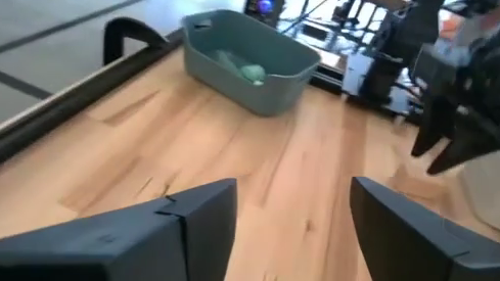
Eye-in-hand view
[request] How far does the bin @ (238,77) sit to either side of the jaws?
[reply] I'd say 4.6 centimeters left.
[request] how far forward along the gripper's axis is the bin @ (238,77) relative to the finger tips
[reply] 37.6 centimeters from the fingertips.
